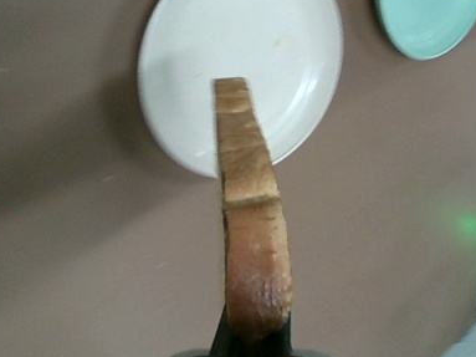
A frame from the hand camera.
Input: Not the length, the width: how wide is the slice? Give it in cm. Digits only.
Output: 1.7
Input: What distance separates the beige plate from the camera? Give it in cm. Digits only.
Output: 42.8
